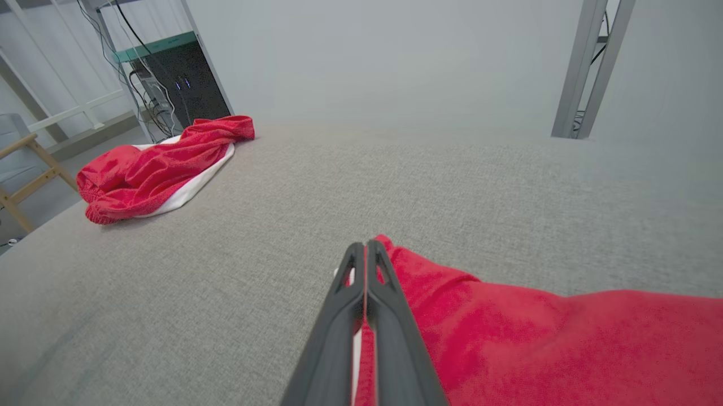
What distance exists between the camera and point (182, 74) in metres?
1.39

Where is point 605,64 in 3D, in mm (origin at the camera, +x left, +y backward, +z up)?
(-419, -455, 278)

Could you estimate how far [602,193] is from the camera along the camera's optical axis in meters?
0.21

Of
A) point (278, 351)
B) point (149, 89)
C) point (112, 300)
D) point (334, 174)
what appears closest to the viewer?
point (278, 351)

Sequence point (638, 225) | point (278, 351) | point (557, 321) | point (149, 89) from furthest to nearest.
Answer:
point (149, 89), point (638, 225), point (278, 351), point (557, 321)

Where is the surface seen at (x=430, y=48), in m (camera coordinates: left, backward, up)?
(-0.144, -0.571, 0.370)

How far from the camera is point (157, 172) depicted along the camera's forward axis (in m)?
0.30

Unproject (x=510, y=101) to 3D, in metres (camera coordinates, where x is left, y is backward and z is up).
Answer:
(-0.304, -0.559, 0.253)

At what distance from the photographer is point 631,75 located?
44.5 cm

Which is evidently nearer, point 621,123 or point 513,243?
point 513,243

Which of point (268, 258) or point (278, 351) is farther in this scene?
point (268, 258)

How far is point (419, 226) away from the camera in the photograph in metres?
0.21

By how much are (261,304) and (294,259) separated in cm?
4.0

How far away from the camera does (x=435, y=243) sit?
0.20m

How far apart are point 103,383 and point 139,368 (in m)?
0.03

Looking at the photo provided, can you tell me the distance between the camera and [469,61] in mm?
552

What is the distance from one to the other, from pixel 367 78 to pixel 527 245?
0.63 m

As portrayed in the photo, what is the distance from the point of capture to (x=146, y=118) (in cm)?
149.8

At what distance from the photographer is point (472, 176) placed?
255mm

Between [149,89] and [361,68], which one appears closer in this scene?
[361,68]

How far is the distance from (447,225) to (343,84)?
2.126 ft

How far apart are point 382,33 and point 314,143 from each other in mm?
388

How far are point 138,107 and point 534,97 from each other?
185.4 cm
